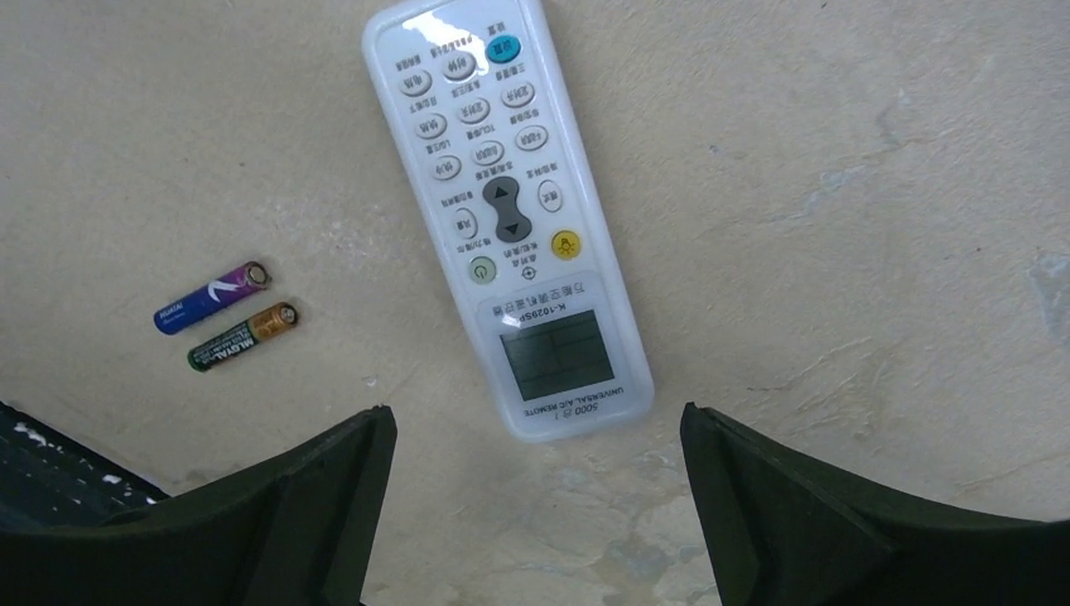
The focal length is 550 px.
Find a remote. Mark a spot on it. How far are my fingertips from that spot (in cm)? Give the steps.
Where the fingertips would meet: at (538, 408), depth ≈ 14.8 cm
Remote: at (458, 53), depth ≈ 14.0 cm
Ahead = object depth − fingertip depth = 14.0 − 14.8 = -0.8 cm
Right of the fingertips ≈ -2.0 cm
Down from the fingertips ≈ -9.2 cm
Total distance = √(ahead² + right² + down²) = √((-0.8)² + (-2.0)² + (-9.2)²) = 9.4 cm
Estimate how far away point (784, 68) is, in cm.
15.4
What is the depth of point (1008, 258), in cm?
16.2
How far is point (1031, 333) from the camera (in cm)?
16.8
